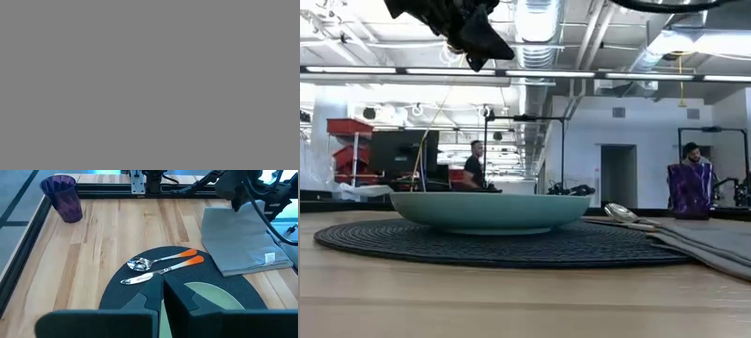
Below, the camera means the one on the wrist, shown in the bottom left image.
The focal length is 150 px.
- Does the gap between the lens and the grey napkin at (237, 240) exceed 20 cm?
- Yep
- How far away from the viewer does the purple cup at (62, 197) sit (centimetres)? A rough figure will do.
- About 38 cm
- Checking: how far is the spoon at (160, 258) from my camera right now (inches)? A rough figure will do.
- About 16 in
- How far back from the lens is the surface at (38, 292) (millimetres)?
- About 332 mm
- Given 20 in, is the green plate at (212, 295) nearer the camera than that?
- Yep
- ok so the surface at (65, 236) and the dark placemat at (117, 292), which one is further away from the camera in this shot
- The surface at (65, 236)
